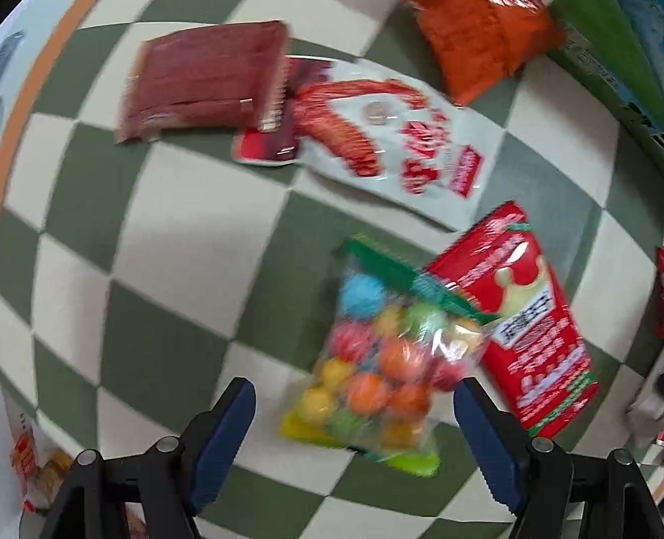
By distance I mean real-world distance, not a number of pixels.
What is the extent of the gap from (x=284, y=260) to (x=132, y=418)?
0.166 m

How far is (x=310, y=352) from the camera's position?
0.164m

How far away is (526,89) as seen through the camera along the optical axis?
0.479 ft

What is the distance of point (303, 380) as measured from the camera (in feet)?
0.544

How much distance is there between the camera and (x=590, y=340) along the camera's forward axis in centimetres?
15.8

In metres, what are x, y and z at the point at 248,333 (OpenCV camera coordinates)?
(-0.047, 0.035, 0.165)

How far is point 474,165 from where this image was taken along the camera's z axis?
148 mm

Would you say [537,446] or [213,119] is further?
[213,119]

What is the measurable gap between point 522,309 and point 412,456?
101 millimetres

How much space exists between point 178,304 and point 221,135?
98 mm

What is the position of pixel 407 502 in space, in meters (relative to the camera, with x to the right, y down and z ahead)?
(0.053, 0.169, 0.174)

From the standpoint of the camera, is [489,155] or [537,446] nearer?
[537,446]

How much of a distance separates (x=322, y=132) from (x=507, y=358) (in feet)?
0.515

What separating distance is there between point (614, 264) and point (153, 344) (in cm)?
31.6

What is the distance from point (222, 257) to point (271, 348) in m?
0.056

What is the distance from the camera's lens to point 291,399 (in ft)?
0.548

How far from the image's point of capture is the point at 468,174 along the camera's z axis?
148 mm

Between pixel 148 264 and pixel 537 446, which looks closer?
pixel 537 446

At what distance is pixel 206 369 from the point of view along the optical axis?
0.549 ft

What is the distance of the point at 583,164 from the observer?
0.148 meters

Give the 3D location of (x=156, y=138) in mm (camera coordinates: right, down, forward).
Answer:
(-106, -81, 155)
